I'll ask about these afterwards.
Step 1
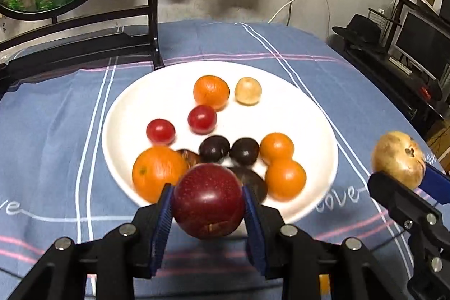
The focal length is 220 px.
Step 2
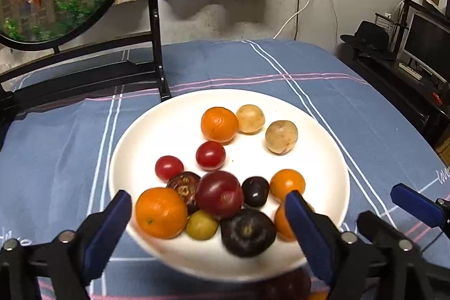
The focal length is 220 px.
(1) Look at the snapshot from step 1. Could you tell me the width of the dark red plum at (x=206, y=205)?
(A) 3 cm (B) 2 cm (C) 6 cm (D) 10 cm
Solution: A
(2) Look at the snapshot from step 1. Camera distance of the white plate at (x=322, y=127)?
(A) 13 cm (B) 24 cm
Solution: B
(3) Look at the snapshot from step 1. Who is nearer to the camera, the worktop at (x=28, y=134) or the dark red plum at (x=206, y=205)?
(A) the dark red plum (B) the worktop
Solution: A
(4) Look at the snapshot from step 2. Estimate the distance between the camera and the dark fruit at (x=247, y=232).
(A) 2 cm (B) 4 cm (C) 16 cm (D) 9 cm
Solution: C
